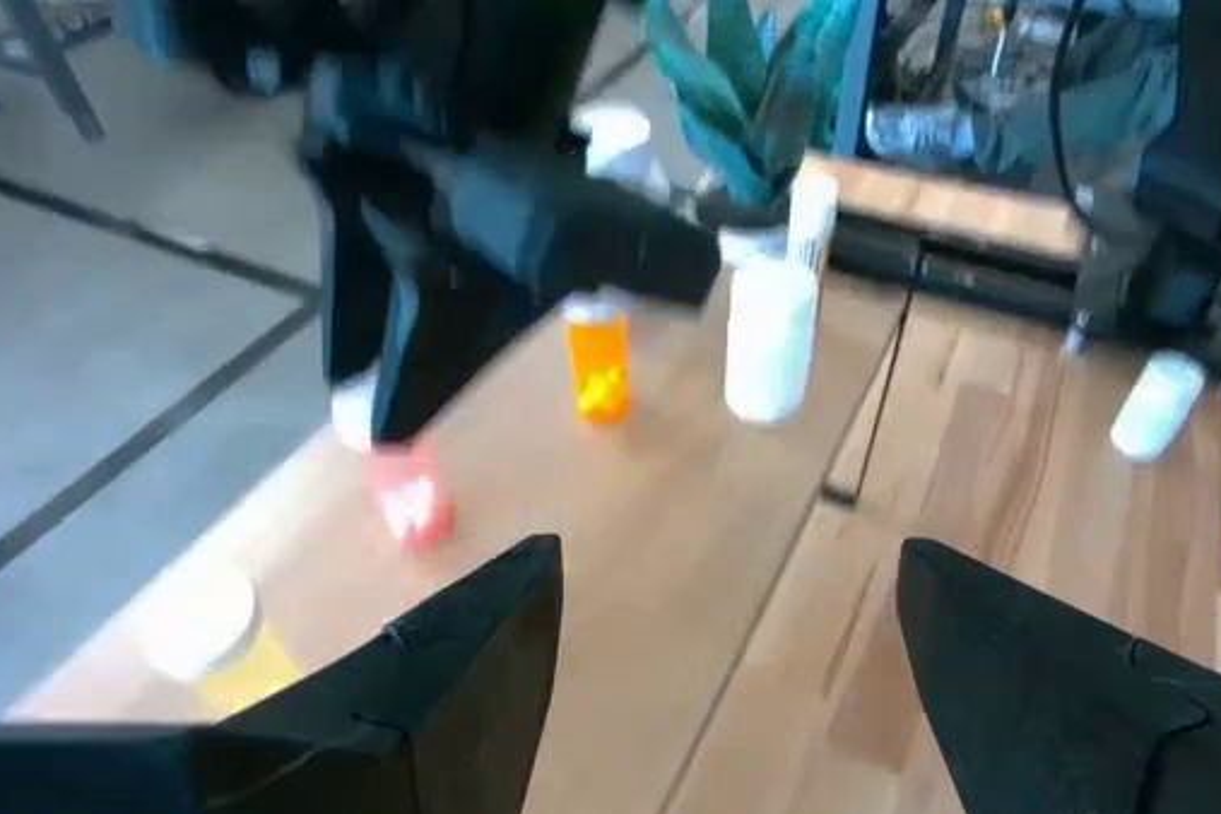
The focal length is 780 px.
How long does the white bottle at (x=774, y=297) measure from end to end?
roughly 0.067 m
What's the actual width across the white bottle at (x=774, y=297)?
roughly 0.032 m
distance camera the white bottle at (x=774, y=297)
roughly 0.289 m
